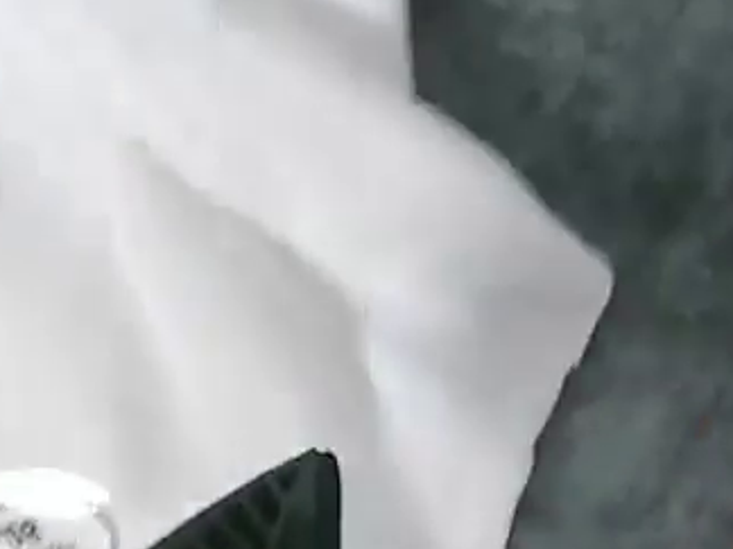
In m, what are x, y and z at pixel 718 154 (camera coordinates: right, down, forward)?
(0.052, -0.018, 0.148)

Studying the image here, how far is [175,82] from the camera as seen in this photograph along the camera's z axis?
14.8 cm

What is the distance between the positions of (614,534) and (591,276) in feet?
0.152

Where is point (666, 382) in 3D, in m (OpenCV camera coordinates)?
(0.048, 0.017, 0.159)

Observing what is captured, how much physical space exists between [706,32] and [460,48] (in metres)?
0.035

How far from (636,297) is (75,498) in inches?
3.79

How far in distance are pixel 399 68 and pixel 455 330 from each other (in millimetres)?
41

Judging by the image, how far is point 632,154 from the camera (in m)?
0.148

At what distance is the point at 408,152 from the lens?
5.89 inches

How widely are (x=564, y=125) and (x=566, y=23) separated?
0.014m

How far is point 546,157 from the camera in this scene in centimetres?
14.9

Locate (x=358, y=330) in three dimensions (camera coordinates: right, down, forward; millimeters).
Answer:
(-1, 9, 159)

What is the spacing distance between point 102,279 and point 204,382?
0.022 meters

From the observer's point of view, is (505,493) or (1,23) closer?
(1,23)

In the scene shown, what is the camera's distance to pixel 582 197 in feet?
0.494

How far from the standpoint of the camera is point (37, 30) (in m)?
0.146

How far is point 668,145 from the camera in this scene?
148 mm

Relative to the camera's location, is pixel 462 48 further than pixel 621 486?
No

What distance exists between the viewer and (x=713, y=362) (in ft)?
0.519

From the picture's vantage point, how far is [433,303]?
0.157 metres

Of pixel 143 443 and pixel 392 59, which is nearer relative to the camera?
pixel 392 59
